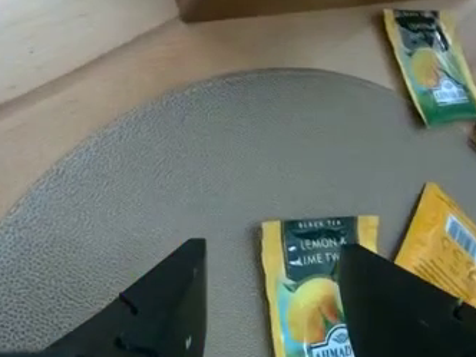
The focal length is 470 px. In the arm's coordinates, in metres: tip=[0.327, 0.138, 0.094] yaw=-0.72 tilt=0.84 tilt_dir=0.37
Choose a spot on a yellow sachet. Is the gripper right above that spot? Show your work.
Yellow sachet: at (317, 306)
Spot straight below the gripper: (163, 299)
Gap right in the image ~ 0.069 m
Gap up in the image ~ 0.000 m
Image right, in the arm's axes = (cos(yaw), sin(yaw)) = (cos(-0.72), sin(-0.72)) = (0.752, -0.659)
Image up, in the arm's axes = (-sin(yaw), cos(yaw)) = (0.659, 0.752)
Move = gap right * image right + gap up * image up = 0.069 * (0.752, -0.659) + 0.000 * (0.659, 0.752) = (0.052, -0.045) m
Goal = tip + move = (0.327, 0.138) + (0.052, -0.045) = (0.379, 0.093) m
Length of the move = sqrt(0.052**2 + (-0.045)**2) = 0.069 m
Lined up (within 0.02 m)? 0.069 >= 0.02, so no
